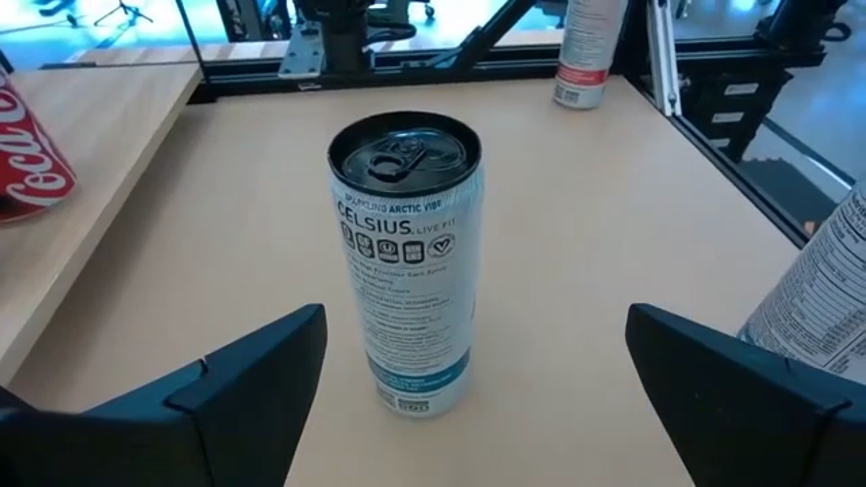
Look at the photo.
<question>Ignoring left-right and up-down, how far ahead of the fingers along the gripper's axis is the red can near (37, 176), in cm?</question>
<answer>18.0</answer>
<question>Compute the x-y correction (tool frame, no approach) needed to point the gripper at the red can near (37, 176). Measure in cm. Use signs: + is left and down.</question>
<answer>26.8, -0.3</answer>
